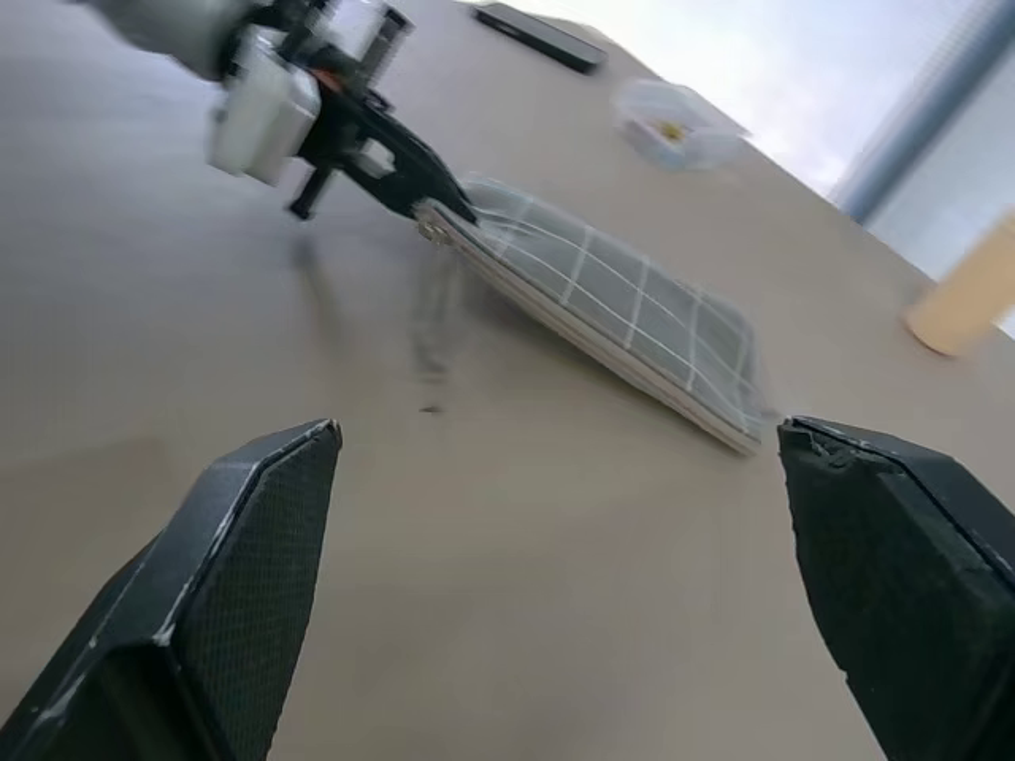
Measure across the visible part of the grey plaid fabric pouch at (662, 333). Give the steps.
Actual span ≈ 20.2 cm
Endpoints: (478, 217), (762, 396)
Span in the image = √((762 − 478)² + (396 − 217)²) = 336 px
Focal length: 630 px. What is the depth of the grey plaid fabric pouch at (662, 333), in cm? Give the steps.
Depth = focal length × actual span ÷ span in the image = 630 × 20.2 ÷ 336 = 37.9 cm
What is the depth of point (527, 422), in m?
0.30
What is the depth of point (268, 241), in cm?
33.5
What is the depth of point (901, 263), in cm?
65.8
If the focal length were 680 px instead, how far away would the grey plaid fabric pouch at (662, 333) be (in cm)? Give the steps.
Depth = focal length × actual span ÷ span in the image = 680 × 20.2 ÷ 336 = 40.9 cm
